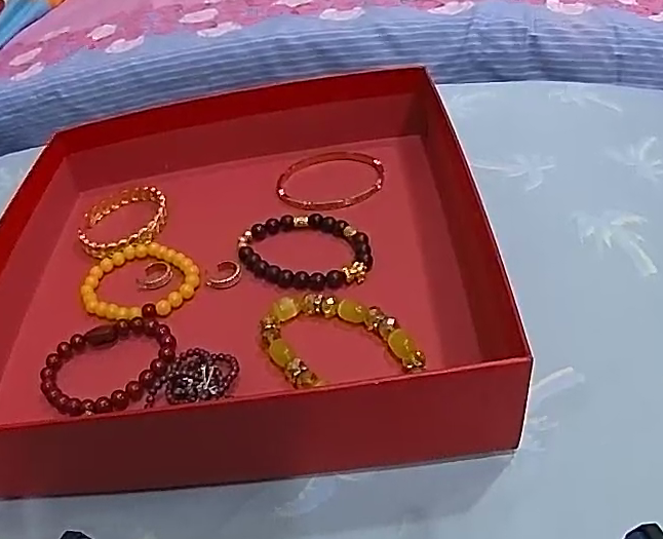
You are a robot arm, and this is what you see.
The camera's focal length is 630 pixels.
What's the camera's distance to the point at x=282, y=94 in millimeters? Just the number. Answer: 380
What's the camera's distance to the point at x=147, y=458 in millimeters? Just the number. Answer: 212
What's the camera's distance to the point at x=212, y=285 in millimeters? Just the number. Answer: 314
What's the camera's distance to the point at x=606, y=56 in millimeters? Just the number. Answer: 456
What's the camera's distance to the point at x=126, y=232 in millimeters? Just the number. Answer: 365
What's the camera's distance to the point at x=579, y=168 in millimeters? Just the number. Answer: 350
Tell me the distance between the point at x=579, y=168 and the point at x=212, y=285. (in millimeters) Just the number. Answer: 217
